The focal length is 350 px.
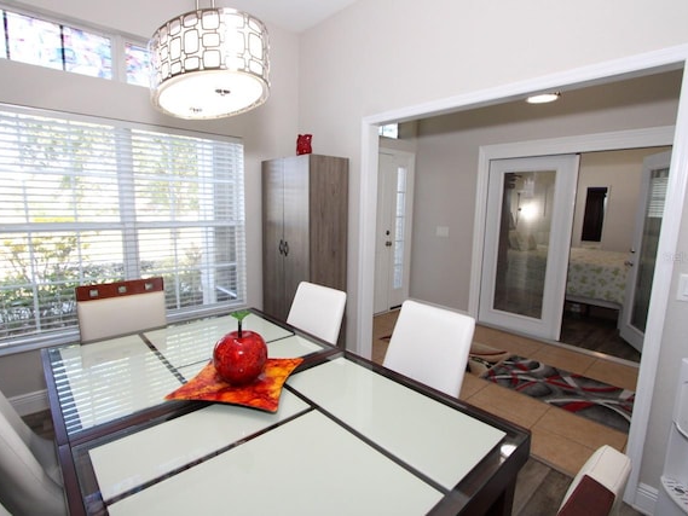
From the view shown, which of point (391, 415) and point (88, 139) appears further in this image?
point (88, 139)

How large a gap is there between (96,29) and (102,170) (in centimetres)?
104

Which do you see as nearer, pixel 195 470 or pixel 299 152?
pixel 195 470

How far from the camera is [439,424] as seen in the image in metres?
1.16

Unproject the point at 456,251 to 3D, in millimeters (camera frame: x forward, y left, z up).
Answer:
(4534, -1421, 77)

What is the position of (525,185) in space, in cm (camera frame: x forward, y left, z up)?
(397, -200, 80)

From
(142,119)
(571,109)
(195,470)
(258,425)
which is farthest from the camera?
(571,109)

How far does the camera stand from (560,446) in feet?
7.38

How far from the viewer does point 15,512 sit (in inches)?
42.4

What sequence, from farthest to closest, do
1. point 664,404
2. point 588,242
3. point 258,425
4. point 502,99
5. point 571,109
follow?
point 588,242, point 571,109, point 502,99, point 664,404, point 258,425

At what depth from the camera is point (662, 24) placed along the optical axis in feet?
5.36

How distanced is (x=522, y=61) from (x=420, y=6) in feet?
3.06

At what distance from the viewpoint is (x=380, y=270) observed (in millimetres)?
4704

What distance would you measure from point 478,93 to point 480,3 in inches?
21.3

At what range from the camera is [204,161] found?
3.14 metres

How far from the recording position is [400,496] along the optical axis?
874mm

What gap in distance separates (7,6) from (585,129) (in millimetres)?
4674

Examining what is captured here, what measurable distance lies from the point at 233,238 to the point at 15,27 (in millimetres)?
2076

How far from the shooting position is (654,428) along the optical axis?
1.77 m

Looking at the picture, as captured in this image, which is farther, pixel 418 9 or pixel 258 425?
pixel 418 9

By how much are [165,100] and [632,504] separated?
2.91 meters

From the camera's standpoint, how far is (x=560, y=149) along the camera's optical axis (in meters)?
3.57

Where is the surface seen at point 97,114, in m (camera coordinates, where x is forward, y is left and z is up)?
(2.54, 1.81, 1.06)
